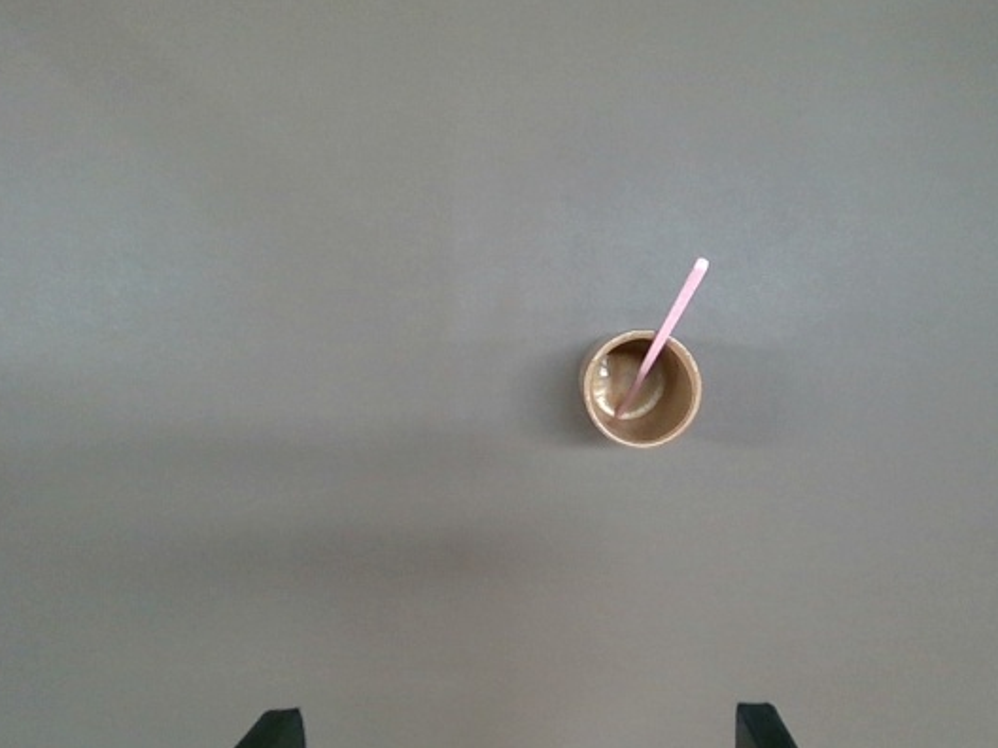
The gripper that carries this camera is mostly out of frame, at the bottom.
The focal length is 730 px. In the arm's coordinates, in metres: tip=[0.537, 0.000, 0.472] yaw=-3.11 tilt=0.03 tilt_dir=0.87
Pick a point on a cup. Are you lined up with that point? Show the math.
Cup: pixel (664, 407)
Going straight down, the gripper lands at: (562, 445)
Gap right in the image ≈ 0.082 m
Gap up in the image ≈ 0.037 m
Image right, in the arm's axes = (cos(yaw), sin(yaw)) = (cos(-3.11), sin(-3.11)) = (-1.000, -0.032)
Image up, in the arm's axes = (-sin(yaw), cos(yaw)) = (0.032, -1.000)
Move = gap right * image right + gap up * image up = 0.082 * (-1.000, -0.032) + 0.037 * (0.032, -1.000) = (-0.081, -0.040) m
Goal = tip + move = (0.537, 0.000) + (-0.081, -0.040) = (0.456, -0.040) m
Distance to move = sqrt((-0.081)^2 + (-0.040)^2) = 0.090 m
Lined up (within 0.02 m)? 0.090 >= 0.02, so no
